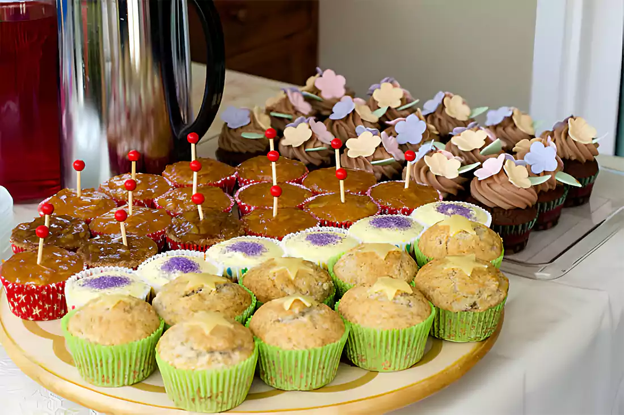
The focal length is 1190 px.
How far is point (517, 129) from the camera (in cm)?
125.5
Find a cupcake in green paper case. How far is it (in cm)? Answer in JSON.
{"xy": [113, 339], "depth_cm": 86.7}
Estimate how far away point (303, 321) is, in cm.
88.0
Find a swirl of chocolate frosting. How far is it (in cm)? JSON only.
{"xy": [501, 192], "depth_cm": 112.4}
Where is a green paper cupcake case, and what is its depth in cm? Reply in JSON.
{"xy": [300, 364], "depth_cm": 86.1}
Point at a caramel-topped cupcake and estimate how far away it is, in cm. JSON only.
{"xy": [117, 251], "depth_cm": 99.8}
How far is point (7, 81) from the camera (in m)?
1.11
